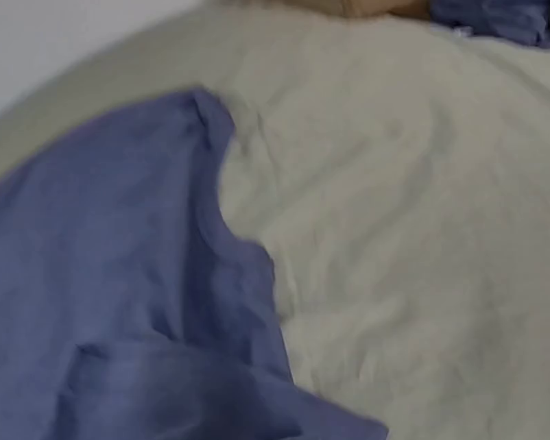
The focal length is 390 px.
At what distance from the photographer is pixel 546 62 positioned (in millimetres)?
351

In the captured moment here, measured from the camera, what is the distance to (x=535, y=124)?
271mm

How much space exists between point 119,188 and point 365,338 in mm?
233

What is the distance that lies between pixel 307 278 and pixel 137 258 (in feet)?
0.373

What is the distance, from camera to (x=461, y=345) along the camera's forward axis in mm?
158

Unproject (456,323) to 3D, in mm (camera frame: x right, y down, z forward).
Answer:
(86, 44, 167)

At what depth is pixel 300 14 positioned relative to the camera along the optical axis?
0.622 m

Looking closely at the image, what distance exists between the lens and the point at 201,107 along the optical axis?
35.7 centimetres

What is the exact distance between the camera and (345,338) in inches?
6.88

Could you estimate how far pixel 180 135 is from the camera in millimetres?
341

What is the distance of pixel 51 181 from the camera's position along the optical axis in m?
0.361

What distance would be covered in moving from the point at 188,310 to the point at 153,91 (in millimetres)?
376

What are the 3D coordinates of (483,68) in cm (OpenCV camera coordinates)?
(20.5, -16.7, 35.2)

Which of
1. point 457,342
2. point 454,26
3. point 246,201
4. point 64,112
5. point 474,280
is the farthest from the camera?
point 64,112

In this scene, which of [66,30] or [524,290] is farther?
[66,30]

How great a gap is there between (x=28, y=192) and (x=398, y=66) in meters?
0.397

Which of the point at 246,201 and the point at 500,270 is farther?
the point at 246,201

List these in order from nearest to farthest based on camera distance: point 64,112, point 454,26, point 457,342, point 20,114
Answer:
1. point 457,342
2. point 454,26
3. point 64,112
4. point 20,114

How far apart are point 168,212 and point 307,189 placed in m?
0.097

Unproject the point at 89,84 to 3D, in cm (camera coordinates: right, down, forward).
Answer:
(-32.5, -26.7, 65.2)

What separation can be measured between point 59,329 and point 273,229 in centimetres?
15.2

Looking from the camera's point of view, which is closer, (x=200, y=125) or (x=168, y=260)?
(x=168, y=260)

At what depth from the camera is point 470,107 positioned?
0.300 m
